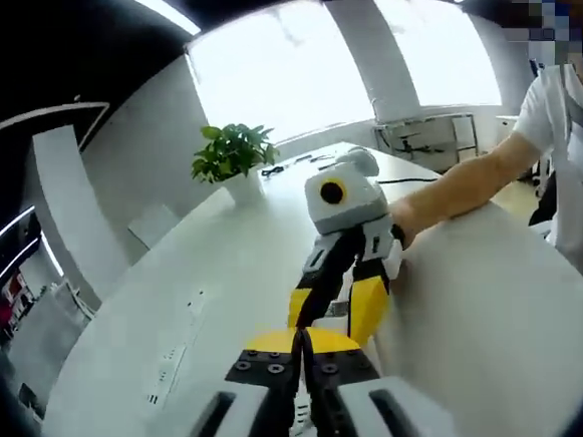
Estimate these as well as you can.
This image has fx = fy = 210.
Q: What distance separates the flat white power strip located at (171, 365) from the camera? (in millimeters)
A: ~214 millimeters
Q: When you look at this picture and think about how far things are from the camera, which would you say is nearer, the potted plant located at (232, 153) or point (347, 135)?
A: The potted plant located at (232, 153)
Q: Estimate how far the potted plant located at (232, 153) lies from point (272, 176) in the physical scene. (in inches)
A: ~19.7 inches
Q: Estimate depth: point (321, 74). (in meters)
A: ~1.910 meters
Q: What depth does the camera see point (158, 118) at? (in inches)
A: ~78.6 inches
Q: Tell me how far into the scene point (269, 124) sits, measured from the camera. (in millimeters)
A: ~2164 millimeters
